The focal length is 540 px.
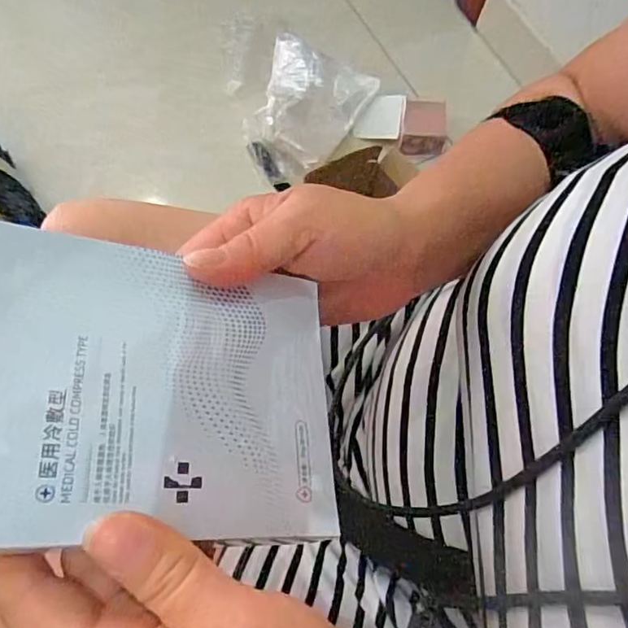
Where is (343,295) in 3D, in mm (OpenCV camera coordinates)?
(15, -9, 276)

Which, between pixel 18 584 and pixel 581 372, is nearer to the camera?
pixel 18 584

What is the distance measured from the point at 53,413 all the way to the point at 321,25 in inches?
45.00

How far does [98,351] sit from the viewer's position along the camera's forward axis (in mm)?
198

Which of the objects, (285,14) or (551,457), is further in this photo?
(285,14)

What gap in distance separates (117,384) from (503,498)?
0.167 metres

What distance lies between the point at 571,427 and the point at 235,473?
0.130 meters

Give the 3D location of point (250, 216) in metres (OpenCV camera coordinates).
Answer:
(-0.029, -0.045, 0.251)

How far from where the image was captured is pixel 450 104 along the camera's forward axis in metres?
0.978

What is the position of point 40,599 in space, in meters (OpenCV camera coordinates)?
(-0.085, 0.089, 0.164)

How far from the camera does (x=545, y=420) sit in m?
0.223

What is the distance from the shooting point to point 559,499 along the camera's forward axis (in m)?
0.212

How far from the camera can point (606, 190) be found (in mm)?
230

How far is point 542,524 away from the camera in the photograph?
0.215m

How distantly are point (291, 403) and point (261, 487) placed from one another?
0.038 metres

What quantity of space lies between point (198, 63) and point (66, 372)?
101.1 centimetres

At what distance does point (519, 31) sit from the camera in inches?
43.59

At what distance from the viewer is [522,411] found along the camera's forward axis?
0.234 metres

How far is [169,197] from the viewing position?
100.3 cm

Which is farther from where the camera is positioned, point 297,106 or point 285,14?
point 285,14

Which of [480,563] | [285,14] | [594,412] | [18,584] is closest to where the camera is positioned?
[18,584]

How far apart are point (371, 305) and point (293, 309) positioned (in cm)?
4.8

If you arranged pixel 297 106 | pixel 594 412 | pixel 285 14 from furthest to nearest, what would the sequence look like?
pixel 285 14 > pixel 297 106 > pixel 594 412
